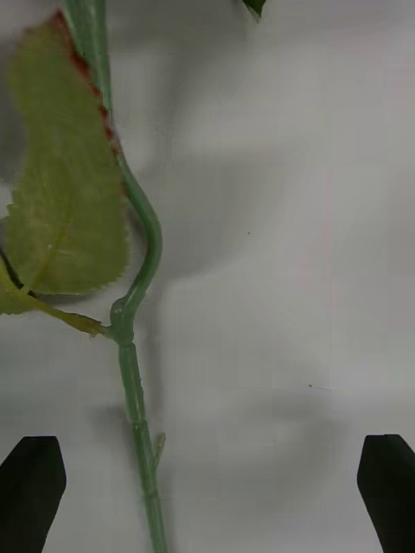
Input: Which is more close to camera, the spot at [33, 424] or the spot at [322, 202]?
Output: It looks like the spot at [322, 202] is nearer.
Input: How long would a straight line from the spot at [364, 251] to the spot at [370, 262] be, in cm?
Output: My estimate is 0.4 centimeters.
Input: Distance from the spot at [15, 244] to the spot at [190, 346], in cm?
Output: Somewhere around 6.3 centimeters.
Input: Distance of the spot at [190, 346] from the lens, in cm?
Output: Roughly 11.2 centimeters.
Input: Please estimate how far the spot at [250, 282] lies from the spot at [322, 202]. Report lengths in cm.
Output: About 3.1 centimeters.
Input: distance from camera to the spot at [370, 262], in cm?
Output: The camera is 10.1 centimeters from the spot at [370, 262].
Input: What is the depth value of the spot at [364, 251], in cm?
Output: Roughly 10.0 centimeters from the viewpoint.
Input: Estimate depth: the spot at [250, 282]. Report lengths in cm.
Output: Approximately 10.5 centimeters.
